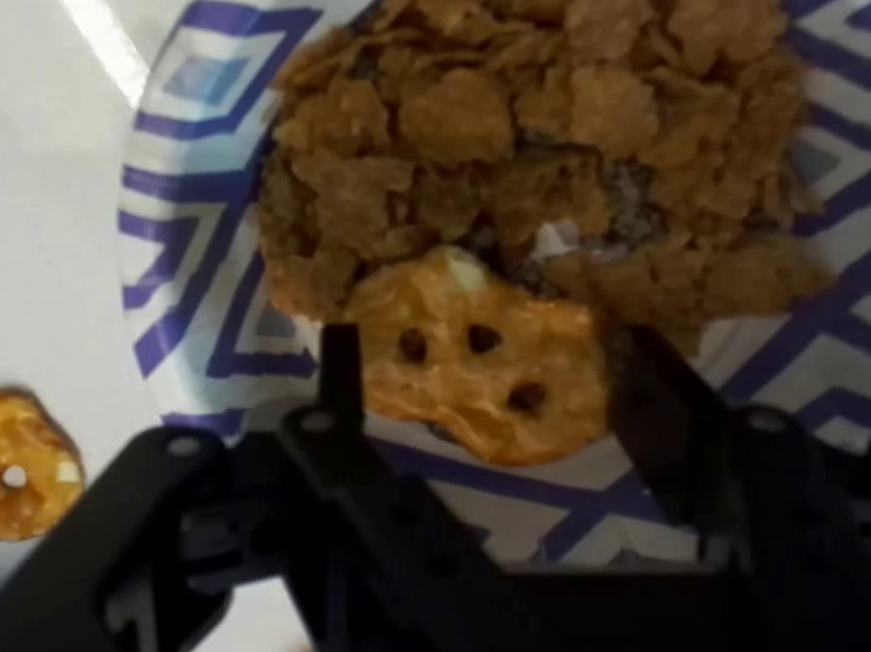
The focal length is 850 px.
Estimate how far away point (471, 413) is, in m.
0.169
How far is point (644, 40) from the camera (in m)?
0.150
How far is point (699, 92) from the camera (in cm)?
15.2
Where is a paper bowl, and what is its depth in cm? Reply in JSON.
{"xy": [206, 81], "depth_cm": 14.5}
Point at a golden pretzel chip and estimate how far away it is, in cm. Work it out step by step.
Location: (456, 401)
Opposite edges: (349, 304), (604, 413)
Span in the image = √((604 − 349)² + (413 − 304)²) = 277 px
Real span ≈ 5.4 cm
Distance from the camera = focal length × real span ÷ span in the image = 850 × 5.4 ÷ 277 = 16.6 cm
